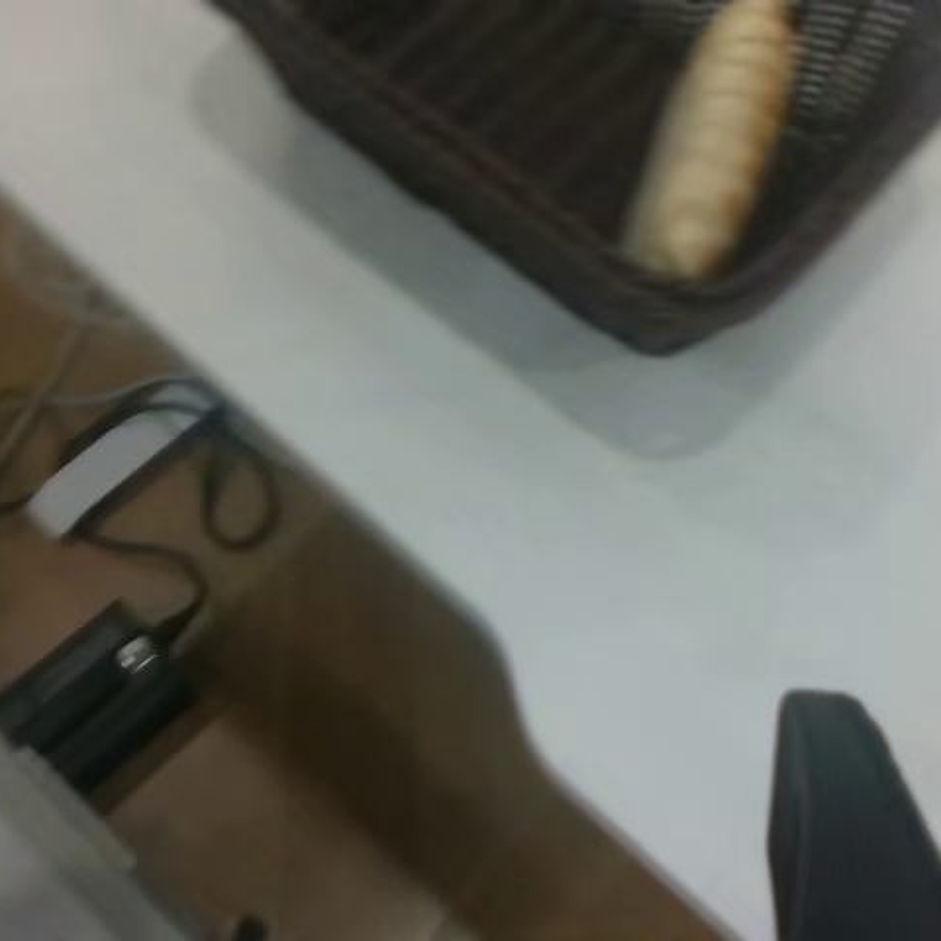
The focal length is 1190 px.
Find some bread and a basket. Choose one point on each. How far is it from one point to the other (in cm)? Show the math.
Bread: pixel (720, 130), depth: about 44.1 cm
Basket: pixel (536, 228), depth: about 40.0 cm
Difference in the image plane: about 8.2 cm
Depth difference = 44.1 - 40.0 = 4.1 cm
Distance = sqrt(difference in the image plane^2 + depth difference^2) = sqrt(8.2^2 + 4.1^2) = 9.2 cm
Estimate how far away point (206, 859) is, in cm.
124.0
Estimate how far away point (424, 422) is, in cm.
47.4
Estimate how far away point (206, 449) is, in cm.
144.2
